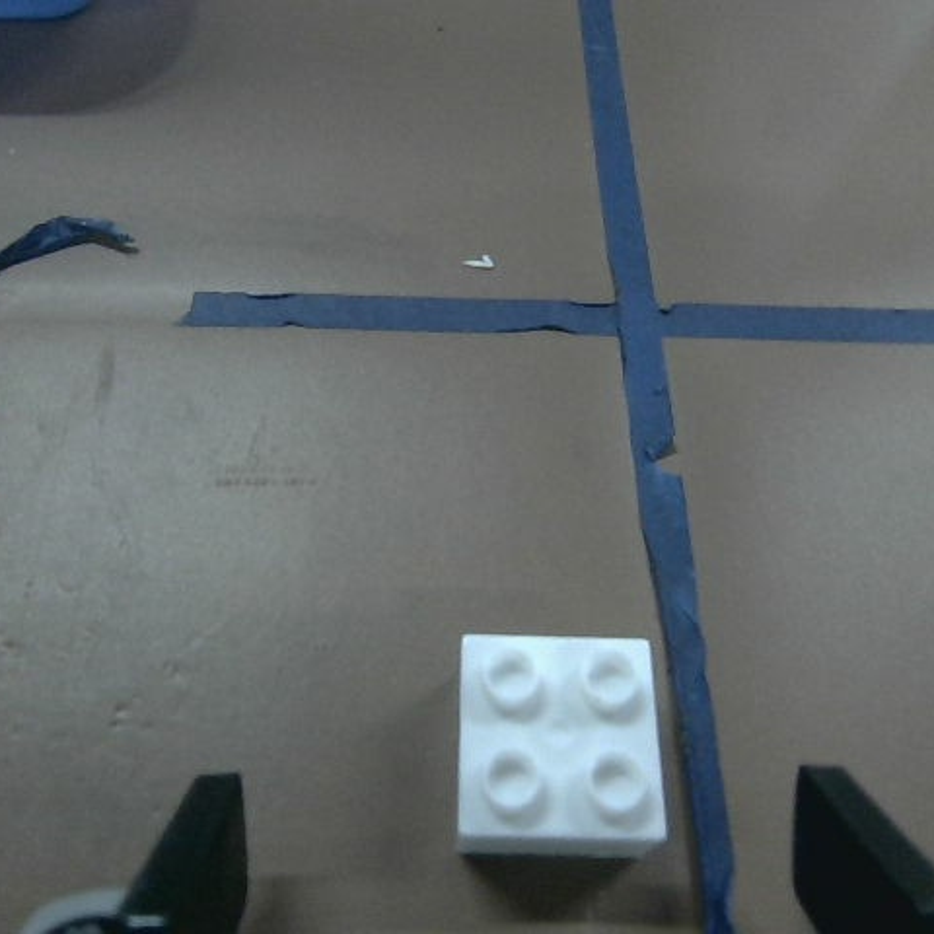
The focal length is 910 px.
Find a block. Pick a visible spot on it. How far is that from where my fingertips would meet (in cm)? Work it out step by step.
Where the fingertips would meet: at (514, 792), depth ≈ 16.0 cm
Block: at (557, 763), depth ≈ 14.0 cm
Ahead = object depth - fingertip depth = 14.0 - 16.0 = -2.0 cm
Right of the fingertips ≈ 0.5 cm
Down from the fingertips ≈ -1.2 cm
Straight-line distance = sqrt(ahead^2 + right^2 + down^2) = sqrt((-2.0)^2 + 0.5^2 + (-1.2)^2) = 2.4 cm
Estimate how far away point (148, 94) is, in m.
0.246
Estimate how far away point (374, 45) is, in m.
0.259
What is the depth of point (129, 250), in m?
0.218
